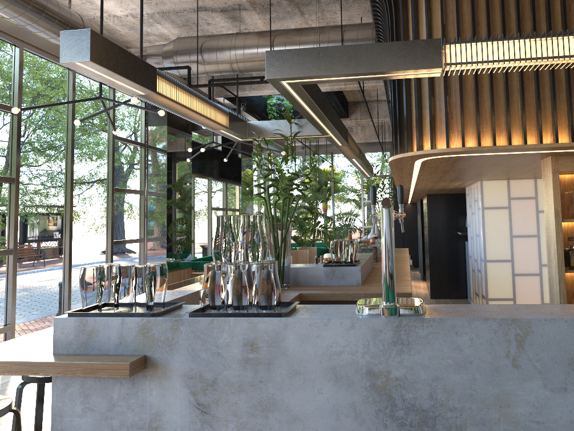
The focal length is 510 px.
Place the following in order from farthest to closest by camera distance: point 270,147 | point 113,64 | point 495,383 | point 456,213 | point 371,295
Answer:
point 270,147
point 456,213
point 371,295
point 113,64
point 495,383

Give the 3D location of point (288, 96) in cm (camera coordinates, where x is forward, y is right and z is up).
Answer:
(295, 1, 70)

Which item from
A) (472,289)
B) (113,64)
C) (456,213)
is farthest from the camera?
(456,213)

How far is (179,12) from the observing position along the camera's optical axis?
688 centimetres

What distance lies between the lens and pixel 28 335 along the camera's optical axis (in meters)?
2.71

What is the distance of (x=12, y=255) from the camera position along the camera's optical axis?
6.14 metres

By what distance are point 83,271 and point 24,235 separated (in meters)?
4.63

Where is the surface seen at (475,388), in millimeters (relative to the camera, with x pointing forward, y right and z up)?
(1909, 710, -653)

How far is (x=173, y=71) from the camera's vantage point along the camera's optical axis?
6726 mm

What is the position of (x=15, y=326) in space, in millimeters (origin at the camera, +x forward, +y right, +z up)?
(6190, -3062, -1241)

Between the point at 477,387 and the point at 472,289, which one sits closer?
the point at 477,387

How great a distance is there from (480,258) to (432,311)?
479 centimetres

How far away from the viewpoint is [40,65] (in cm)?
658

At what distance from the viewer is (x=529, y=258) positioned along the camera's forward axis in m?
6.01

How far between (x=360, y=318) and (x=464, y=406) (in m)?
0.50

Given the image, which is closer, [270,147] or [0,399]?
[0,399]

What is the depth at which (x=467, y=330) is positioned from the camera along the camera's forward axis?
1.92m

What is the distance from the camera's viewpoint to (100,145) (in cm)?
782

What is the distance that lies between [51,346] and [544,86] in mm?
3277

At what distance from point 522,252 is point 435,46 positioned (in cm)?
443

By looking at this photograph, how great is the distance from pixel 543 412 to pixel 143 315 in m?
1.62

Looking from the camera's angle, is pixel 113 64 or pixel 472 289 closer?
pixel 113 64

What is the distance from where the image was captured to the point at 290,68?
2.54m
